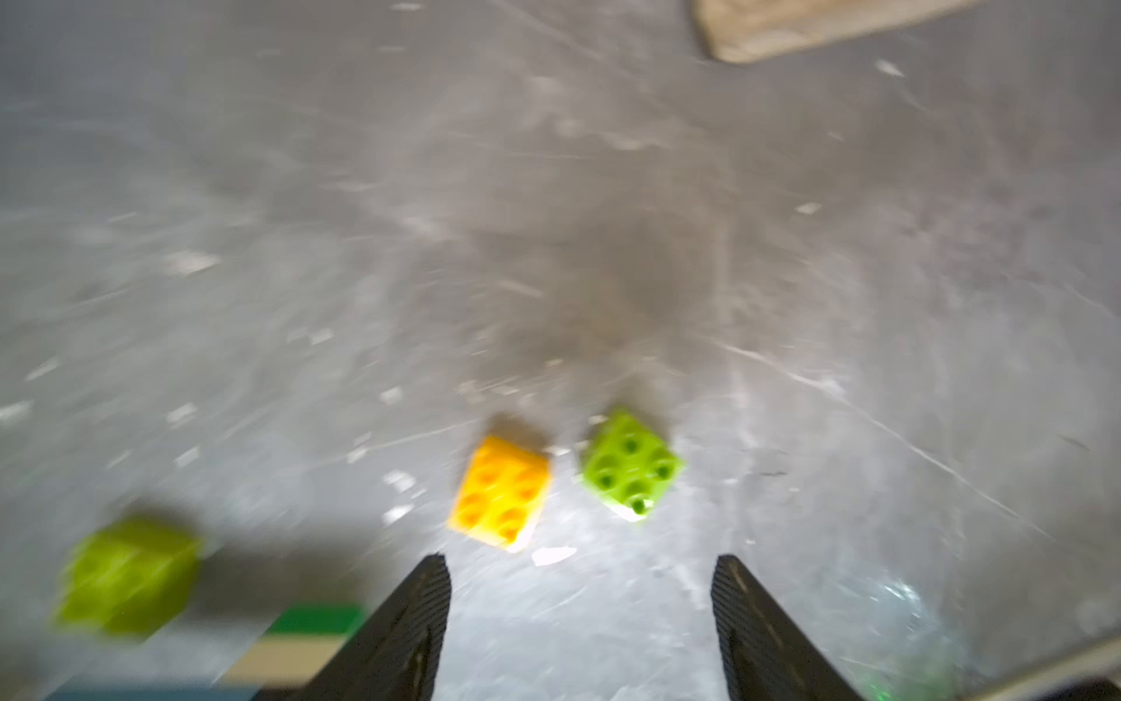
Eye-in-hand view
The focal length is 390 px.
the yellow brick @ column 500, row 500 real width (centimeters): 3.3
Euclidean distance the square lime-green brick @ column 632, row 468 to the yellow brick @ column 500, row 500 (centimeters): 5.6
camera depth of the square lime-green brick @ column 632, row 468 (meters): 0.162
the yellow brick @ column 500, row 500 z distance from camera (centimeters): 15.9
